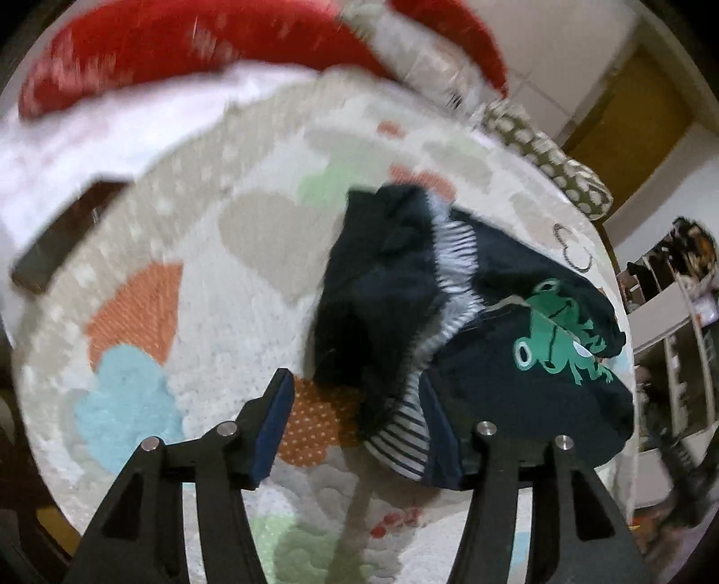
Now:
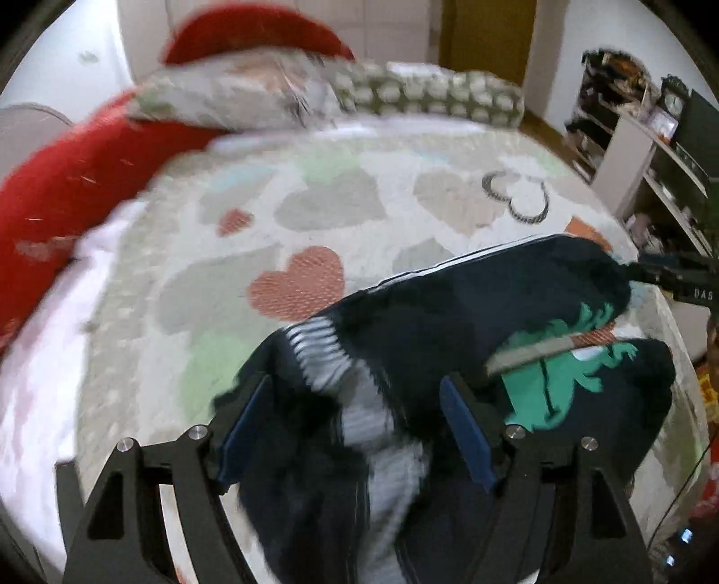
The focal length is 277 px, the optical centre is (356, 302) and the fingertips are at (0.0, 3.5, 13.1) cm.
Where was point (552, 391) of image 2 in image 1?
[554, 350]
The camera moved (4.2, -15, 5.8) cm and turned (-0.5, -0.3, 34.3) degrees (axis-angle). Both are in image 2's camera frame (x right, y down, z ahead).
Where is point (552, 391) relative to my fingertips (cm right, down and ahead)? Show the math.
Match in image 1: (554, 350)
Lens distortion: too large to triangulate
Depth ~ 17.4 cm
Right of the camera ~ 15.8 cm
Down from the camera ~ 7.2 cm
Offset = (right, down, depth) - fingertips = (15.8, 7.2, 17.4) - (0.0, 3.5, 13.1) = (15.8, 3.7, 4.3) cm
Between the fingers? no
